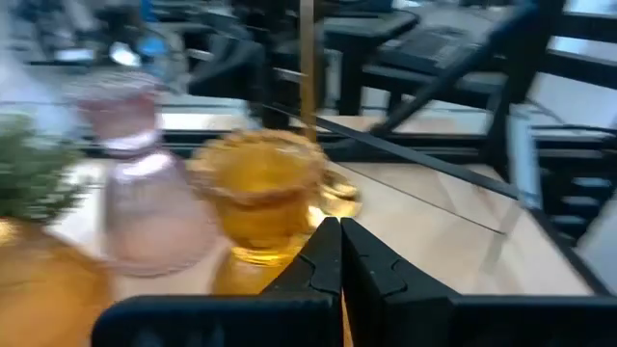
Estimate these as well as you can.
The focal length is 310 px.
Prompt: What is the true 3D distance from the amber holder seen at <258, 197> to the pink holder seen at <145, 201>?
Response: 93 mm

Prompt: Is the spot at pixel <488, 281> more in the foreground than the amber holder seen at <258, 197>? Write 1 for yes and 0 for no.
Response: 0

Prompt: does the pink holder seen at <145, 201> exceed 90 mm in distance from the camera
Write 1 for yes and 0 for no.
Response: 1

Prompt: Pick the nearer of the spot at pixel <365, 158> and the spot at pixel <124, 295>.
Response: the spot at pixel <124, 295>

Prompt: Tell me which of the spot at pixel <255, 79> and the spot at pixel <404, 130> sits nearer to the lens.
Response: the spot at pixel <255, 79>

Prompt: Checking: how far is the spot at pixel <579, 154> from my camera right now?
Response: 505 mm

